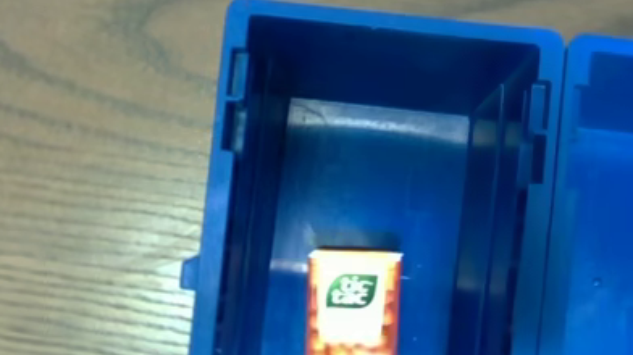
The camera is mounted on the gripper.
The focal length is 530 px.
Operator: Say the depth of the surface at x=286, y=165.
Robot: Approx. 0.230 m.
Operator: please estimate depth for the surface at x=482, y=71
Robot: Approx. 0.175 m.
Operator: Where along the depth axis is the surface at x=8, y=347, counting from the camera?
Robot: Approx. 0.236 m.
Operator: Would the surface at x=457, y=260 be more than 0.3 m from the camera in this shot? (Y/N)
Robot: N.
